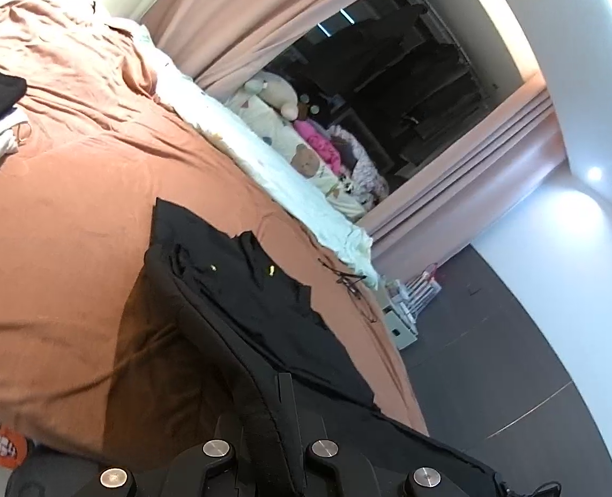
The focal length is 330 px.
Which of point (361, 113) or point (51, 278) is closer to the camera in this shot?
point (51, 278)

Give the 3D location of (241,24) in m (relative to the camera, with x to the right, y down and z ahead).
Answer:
(-0.280, -1.182, 1.399)

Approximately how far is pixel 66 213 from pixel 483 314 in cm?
218.5

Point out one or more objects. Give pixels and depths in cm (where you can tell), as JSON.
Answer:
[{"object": "orange bed cover", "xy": [39, 257], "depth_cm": 28.0}, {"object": "large black garment", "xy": [264, 300]}]

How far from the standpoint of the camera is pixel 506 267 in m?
1.968

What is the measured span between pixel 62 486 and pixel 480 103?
2777 millimetres

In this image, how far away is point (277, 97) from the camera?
171.3 cm

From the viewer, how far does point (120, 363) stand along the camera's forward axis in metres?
0.284

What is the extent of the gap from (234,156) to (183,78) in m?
0.549

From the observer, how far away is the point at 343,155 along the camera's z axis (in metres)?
2.065

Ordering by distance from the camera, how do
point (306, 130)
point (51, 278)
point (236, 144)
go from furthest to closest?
point (306, 130)
point (236, 144)
point (51, 278)

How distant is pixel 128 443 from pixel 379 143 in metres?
2.603

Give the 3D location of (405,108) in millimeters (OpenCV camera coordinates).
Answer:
(717, -993, 2091)

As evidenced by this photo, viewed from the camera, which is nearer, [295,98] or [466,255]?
[295,98]

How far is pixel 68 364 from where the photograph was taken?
0.235 m

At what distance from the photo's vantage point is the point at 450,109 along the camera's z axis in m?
2.059

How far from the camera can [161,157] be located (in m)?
0.726

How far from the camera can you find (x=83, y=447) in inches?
7.78
